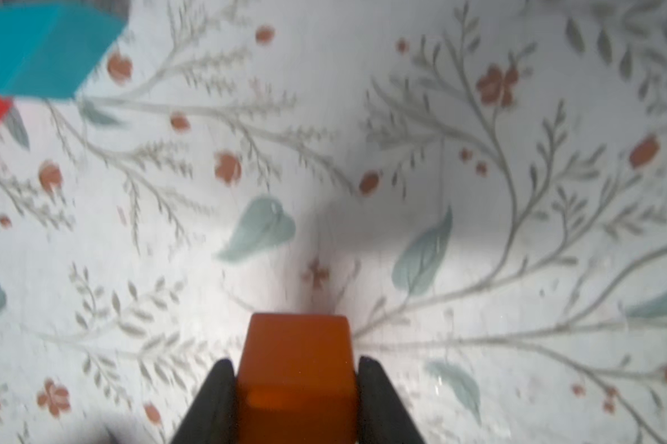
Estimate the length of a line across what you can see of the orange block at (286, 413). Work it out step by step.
True size ≈ 2.5 cm
Edges: (238, 412), (356, 415)
Size in pixels = sqrt((356 - 238)^2 + (415 - 412)^2) = 118 px
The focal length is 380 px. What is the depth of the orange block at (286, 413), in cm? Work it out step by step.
Distance from the camera = focal length * true size / size in pixels = 380 * 2.5 / 118 = 8.1 cm
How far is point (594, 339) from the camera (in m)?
0.126
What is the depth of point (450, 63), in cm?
12.5
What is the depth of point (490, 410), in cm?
13.5
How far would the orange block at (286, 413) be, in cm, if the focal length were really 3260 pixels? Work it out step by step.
Distance from the camera = focal length * true size / size in pixels = 3260 * 2.5 / 118 = 69.1 cm
